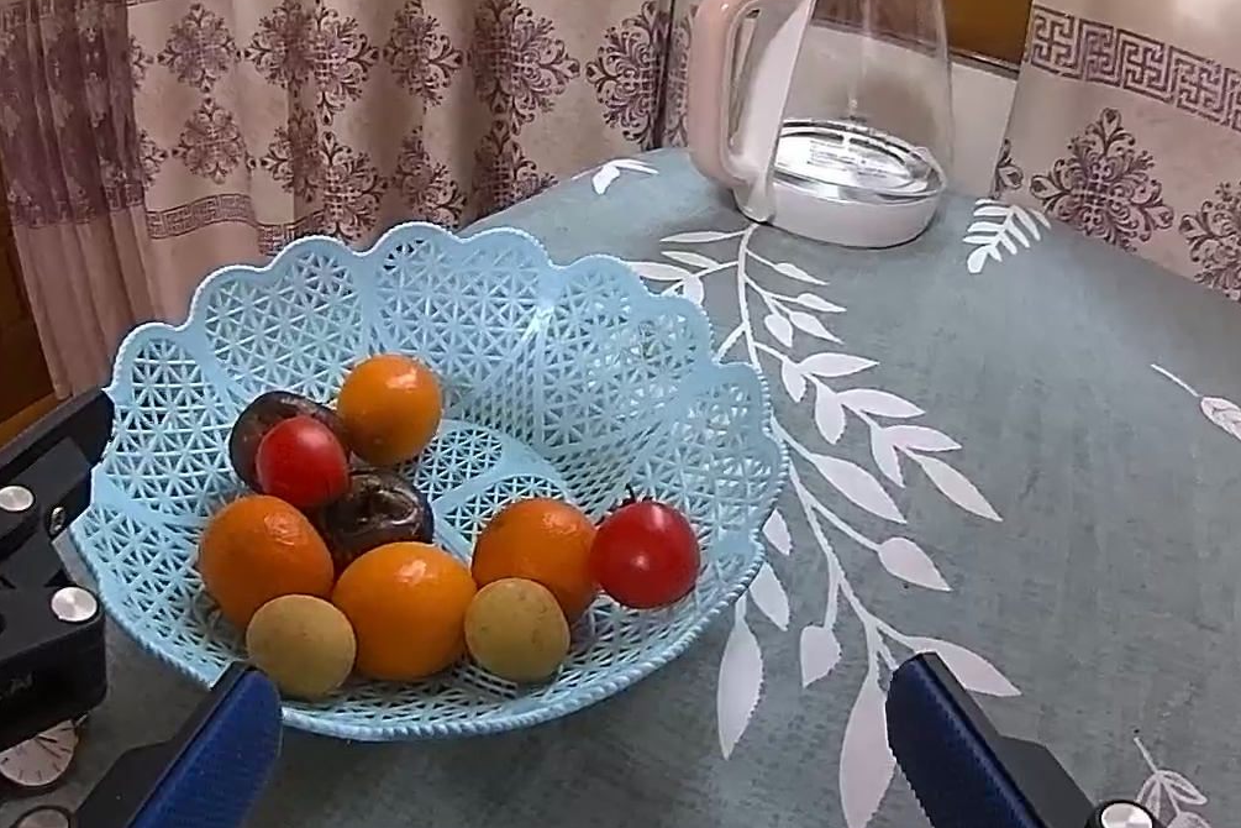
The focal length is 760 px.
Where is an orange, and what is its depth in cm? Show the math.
Pixel: (408, 595)
Edge pixels: (385, 544), (433, 672)
Size in pixels = √((433 - 385)² + (672 - 544)²) = 137 px
True size ≈ 3.6 cm
Depth = focal length × true size / size in pixels = 760 × 3.6 / 137 = 20.0 cm
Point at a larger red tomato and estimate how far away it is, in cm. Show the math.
Pixel: (641, 550)
Edge pixels: (590, 553), (699, 553)
Size in pixels = 699 - 590 = 109 px
True size ≈ 2.9 cm
Depth = focal length × true size / size in pixels = 760 × 2.9 / 109 = 20.2 cm
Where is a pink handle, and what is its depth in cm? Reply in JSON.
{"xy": [710, 53], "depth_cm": 37.7}
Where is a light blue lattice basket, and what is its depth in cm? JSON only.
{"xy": [587, 388], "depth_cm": 29.2}
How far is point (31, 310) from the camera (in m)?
1.415
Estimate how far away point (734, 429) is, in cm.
24.5
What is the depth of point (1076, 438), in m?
0.300
